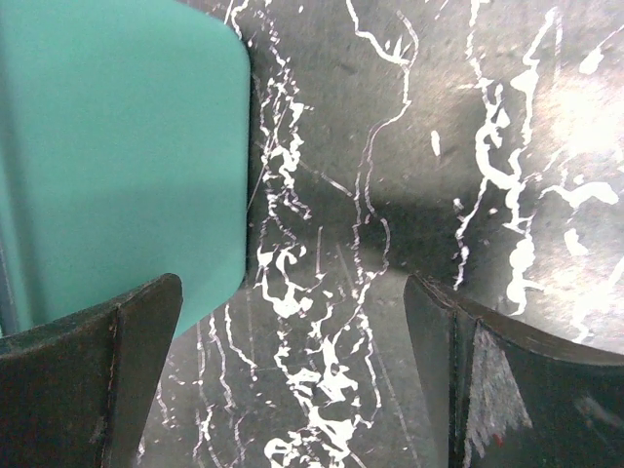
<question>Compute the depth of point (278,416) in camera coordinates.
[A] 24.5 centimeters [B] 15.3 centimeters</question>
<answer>A</answer>
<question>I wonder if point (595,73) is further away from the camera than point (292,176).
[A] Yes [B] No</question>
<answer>B</answer>
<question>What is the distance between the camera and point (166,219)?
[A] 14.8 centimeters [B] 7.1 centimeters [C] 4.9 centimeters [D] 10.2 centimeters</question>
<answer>A</answer>
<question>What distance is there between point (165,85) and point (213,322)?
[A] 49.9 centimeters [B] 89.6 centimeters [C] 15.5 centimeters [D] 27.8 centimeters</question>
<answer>C</answer>
